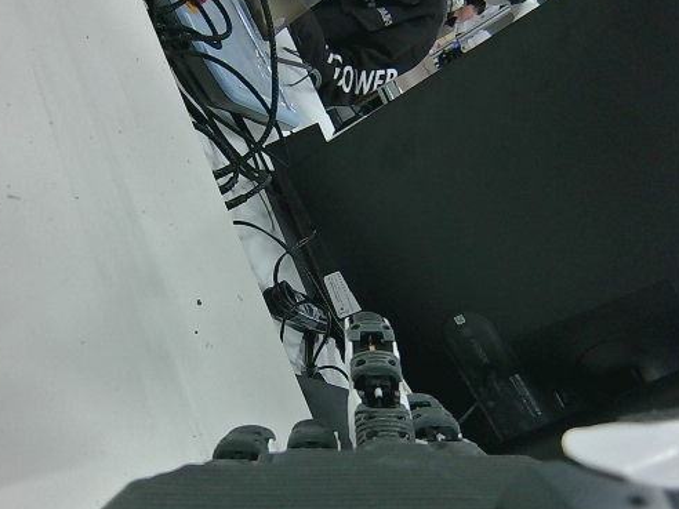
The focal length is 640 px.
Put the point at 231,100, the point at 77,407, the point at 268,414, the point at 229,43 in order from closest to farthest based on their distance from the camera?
the point at 77,407 < the point at 268,414 < the point at 231,100 < the point at 229,43

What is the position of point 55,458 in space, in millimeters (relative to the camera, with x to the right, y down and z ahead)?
(-107, 77, 233)

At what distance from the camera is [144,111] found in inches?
16.63

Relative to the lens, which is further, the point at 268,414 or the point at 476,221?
the point at 476,221

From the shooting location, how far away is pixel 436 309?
21.52 inches

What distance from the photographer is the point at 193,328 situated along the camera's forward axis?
1.160 feet

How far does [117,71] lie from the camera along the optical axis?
1.366 feet

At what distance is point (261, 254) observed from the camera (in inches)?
21.82

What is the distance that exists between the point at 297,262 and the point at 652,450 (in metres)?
0.526

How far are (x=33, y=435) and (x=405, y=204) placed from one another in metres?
0.379

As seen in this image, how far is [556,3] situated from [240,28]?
1.154 feet

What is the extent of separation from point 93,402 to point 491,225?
1.137 feet

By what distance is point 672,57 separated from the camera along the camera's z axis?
44.6 centimetres

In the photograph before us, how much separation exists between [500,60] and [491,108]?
1.45 inches

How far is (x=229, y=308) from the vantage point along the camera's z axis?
39.9 centimetres

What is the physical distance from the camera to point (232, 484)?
83mm

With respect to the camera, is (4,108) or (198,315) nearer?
(4,108)

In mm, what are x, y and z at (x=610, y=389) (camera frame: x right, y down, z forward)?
(208, 104, 497)

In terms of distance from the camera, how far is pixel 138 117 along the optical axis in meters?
0.411

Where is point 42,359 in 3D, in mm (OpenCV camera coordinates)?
(-119, 42, 251)

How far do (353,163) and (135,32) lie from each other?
8.27 inches

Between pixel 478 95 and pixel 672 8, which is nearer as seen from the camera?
pixel 672 8

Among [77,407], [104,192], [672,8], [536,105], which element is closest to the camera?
[77,407]
